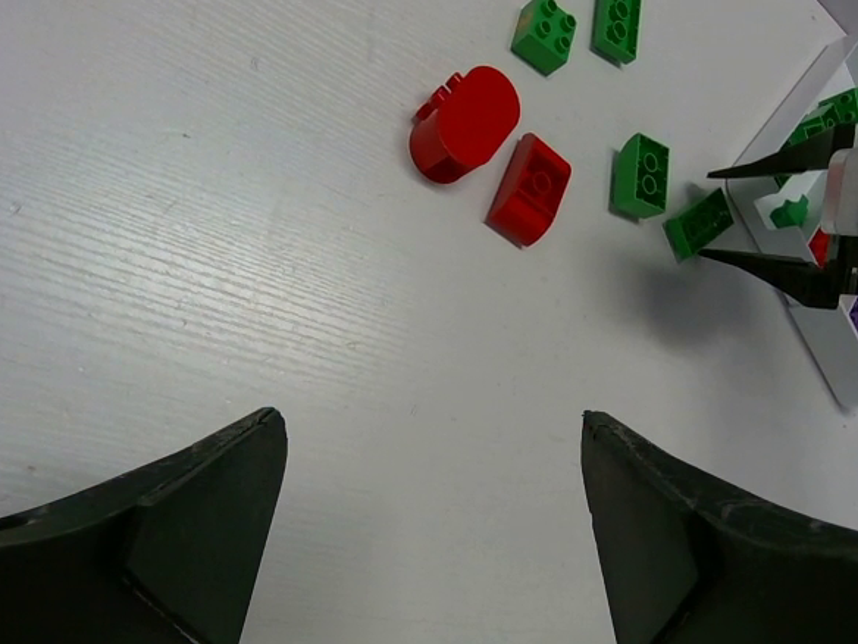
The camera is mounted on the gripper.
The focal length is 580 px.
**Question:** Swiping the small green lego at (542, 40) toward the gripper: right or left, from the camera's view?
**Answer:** left

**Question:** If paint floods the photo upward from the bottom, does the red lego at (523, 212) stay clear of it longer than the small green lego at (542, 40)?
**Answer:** no

